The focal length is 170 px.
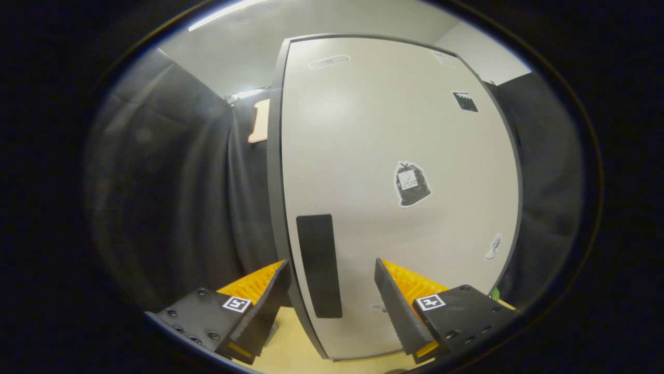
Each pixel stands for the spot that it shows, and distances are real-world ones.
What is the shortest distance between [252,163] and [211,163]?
8.84 inches

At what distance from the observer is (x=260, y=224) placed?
743 millimetres

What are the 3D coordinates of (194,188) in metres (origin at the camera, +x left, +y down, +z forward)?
(0.632, -0.025, 0.566)

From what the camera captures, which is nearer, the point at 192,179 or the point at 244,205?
the point at 192,179

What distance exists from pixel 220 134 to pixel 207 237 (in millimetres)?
616

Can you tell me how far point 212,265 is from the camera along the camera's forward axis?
1.894ft

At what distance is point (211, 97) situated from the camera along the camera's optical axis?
1.906ft

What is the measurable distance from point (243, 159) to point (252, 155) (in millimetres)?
62

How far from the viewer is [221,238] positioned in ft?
2.22

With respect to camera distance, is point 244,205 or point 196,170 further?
point 244,205

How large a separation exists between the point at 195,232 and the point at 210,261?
0.17 m

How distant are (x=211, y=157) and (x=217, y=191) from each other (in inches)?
8.07

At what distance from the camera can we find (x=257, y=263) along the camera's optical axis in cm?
73.0

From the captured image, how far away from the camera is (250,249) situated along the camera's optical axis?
28.98 inches

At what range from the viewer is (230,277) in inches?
25.43

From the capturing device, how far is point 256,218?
2.447 ft

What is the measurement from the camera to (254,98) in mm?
801

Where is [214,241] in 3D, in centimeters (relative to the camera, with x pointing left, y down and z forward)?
(58.3, 26.1, 63.3)

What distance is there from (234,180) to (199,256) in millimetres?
474

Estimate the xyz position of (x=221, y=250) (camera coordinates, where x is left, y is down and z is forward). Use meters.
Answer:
(0.567, 0.322, 0.656)
